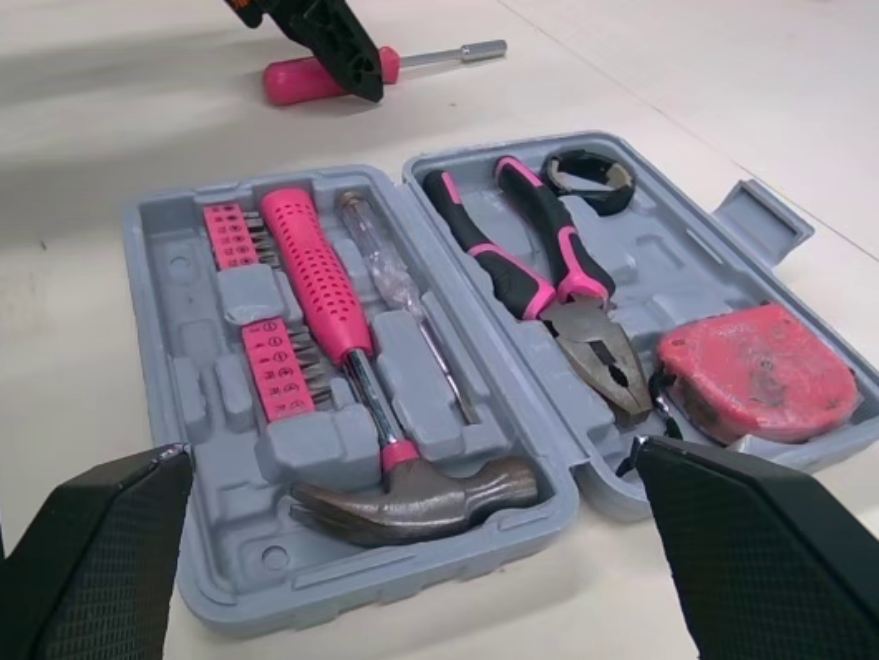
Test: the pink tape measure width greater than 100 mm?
No
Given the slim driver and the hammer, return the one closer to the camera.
The hammer
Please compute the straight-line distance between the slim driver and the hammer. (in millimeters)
99 mm
